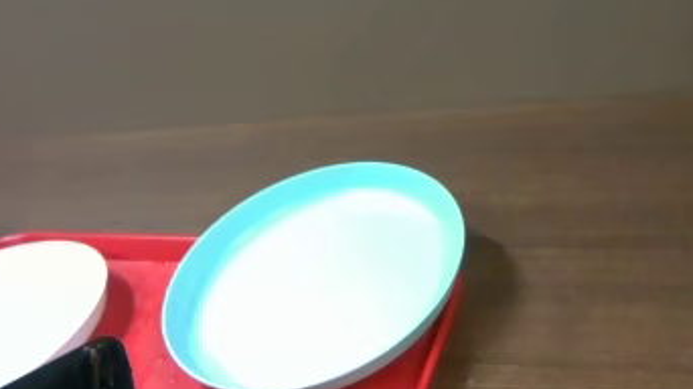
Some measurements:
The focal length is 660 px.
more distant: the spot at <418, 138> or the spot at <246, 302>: the spot at <418, 138>
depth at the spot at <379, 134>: 61 cm
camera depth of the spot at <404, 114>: 64 cm
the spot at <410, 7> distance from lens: 59 cm
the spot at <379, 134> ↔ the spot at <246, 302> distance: 24 cm
